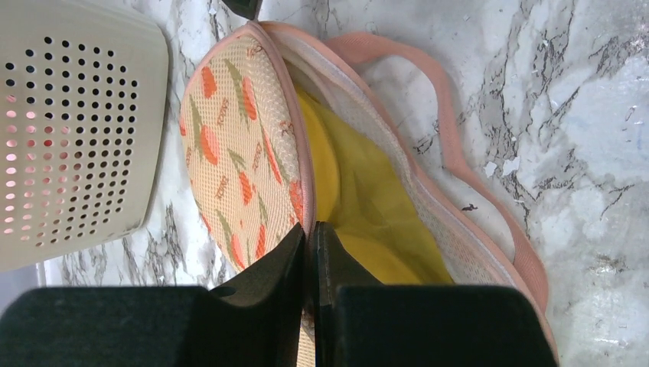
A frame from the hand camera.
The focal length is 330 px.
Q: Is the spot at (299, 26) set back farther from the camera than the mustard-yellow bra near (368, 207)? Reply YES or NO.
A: YES.
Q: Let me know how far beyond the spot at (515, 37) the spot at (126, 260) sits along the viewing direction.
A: 22.2 cm.
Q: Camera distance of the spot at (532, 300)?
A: 18.1 cm.
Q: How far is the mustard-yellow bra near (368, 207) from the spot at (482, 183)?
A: 6.9 cm.
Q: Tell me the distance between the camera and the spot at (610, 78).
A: 16.1 cm.
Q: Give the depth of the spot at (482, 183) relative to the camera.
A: 19.5 cm.
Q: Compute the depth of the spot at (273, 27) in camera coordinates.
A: 19.6 cm.
